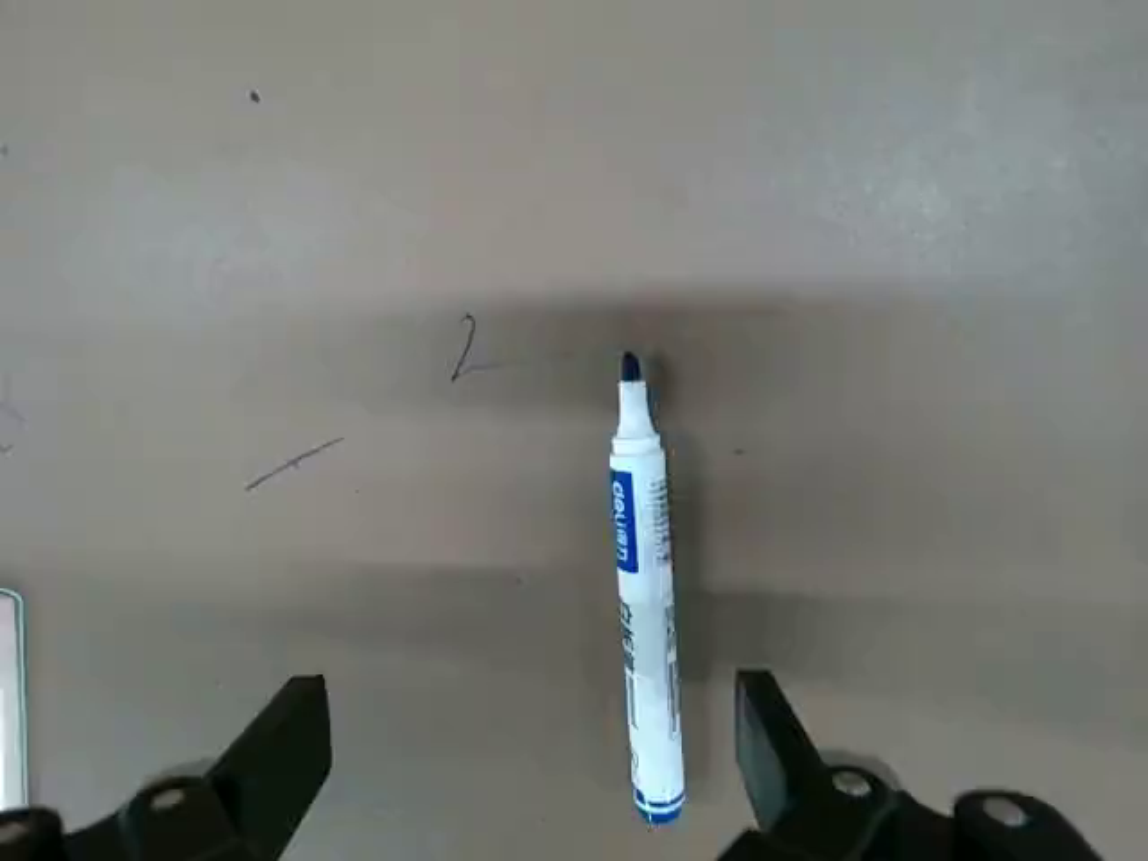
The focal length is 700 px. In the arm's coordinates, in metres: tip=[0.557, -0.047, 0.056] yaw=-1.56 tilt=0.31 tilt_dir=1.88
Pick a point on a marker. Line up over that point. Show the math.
Marker: pixel (646, 628)
Going straight down, the gripper lands at: (599, 583)
Gap right in the picture ≈ 0.019 m
Gap up in the picture ≈ 0.001 m
Picture right, in the arm's axes = (cos(yaw), sin(yaw)) = (cos(-1.56), sin(-1.56)) = (0.011, -1.000)
Picture up, in the arm's axes = (-sin(yaw), cos(yaw)) = (1.000, 0.011)
Move = gap right × picture right + gap up × picture up = 0.019 × (0.011, -1.000) + 0.001 × (1.000, 0.011) = (0.001, -0.019) m
Goal = tip + move = (0.557, -0.047) + (0.001, -0.019) = (0.558, -0.066) m
Length of the move = √(0.001² + (-0.019)²) = 0.019 m
Lined up before moving (within 0.02 m)? 0.019 < 0.02, so yes
